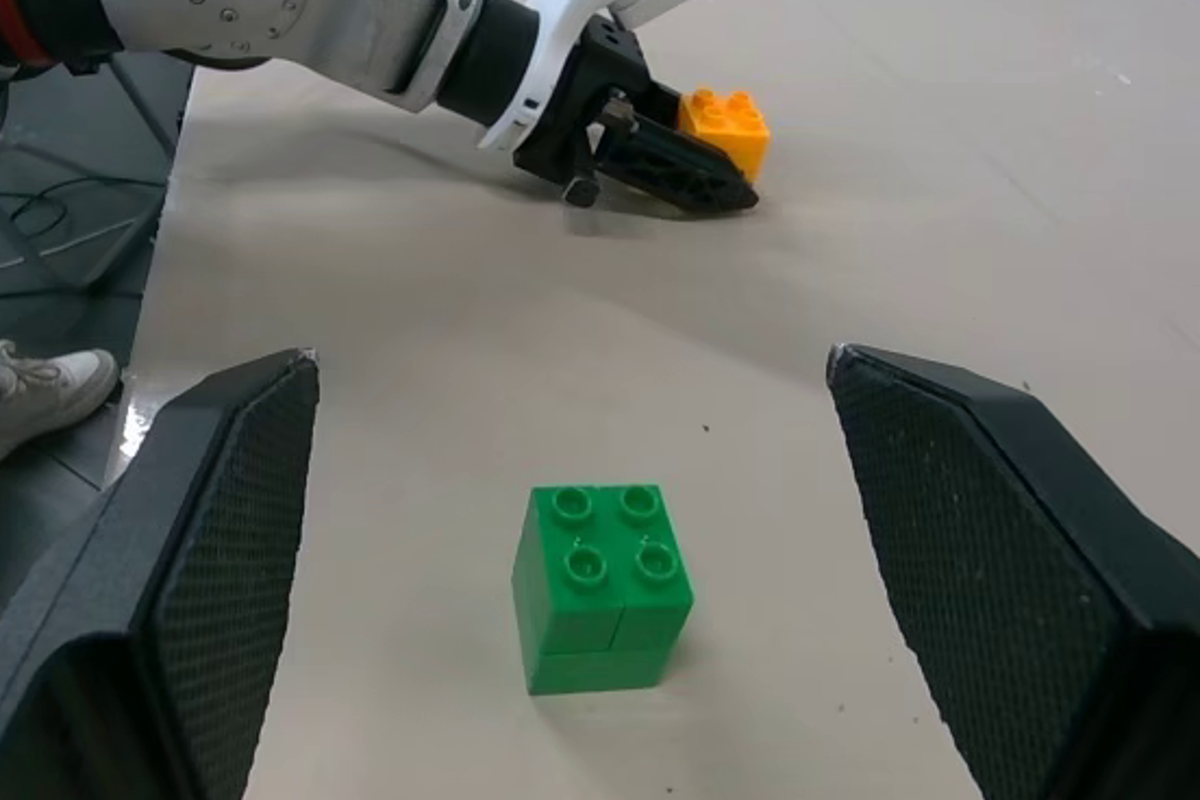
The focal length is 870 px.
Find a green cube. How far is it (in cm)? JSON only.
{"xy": [603, 588], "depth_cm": 17.9}
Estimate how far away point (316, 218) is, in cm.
32.6
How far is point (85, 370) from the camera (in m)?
1.113
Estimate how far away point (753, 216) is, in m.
0.368
